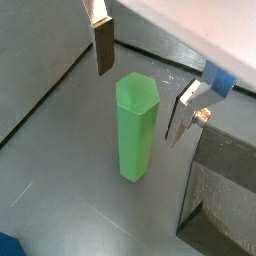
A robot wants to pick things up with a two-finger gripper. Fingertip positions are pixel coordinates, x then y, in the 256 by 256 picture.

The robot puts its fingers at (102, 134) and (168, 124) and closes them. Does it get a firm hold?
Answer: Yes

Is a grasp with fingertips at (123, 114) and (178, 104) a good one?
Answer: No

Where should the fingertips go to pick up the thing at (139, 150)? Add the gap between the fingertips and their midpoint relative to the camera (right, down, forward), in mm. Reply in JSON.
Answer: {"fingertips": [[106, 118], [165, 124]], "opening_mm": 60, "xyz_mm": [11, -6, 159]}

